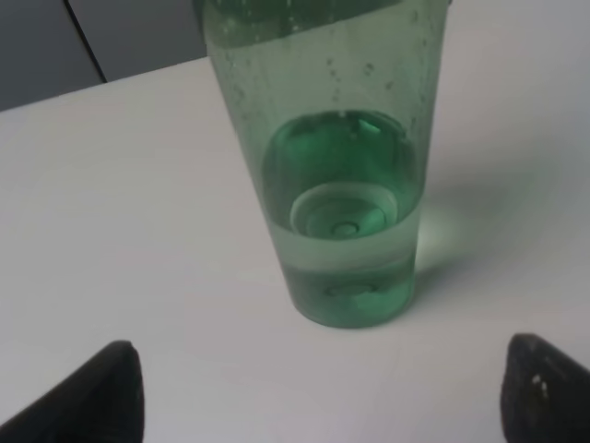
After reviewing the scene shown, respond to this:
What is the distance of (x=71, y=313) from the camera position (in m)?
0.266

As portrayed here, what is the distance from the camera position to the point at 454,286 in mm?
248

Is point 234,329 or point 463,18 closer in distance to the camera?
point 234,329

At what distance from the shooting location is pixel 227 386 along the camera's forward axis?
23.3 centimetres

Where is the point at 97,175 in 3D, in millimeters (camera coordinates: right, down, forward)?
(-112, -24, 322)

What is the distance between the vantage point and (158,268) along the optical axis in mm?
276

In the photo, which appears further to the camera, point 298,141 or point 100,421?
point 298,141

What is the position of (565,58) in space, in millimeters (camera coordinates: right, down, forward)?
(160, -94, 333)

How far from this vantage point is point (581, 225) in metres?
0.260

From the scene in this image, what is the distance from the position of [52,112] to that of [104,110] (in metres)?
0.036

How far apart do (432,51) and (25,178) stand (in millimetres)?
262

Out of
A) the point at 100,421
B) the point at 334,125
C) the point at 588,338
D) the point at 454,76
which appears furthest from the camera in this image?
the point at 454,76

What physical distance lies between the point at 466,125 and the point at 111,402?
0.263 metres

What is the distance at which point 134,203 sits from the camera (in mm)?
305

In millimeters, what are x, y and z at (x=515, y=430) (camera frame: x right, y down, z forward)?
(39, 37, 99)

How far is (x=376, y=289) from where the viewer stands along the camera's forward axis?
21.6cm

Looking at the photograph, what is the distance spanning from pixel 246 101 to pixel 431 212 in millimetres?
151

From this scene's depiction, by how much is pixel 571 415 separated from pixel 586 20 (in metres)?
0.339

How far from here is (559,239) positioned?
0.257 m

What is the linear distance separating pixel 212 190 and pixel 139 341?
0.298ft

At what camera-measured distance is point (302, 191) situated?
173 mm

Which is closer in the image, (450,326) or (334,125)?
(334,125)

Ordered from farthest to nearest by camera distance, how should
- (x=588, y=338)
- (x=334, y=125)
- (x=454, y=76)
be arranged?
(x=454, y=76) → (x=588, y=338) → (x=334, y=125)
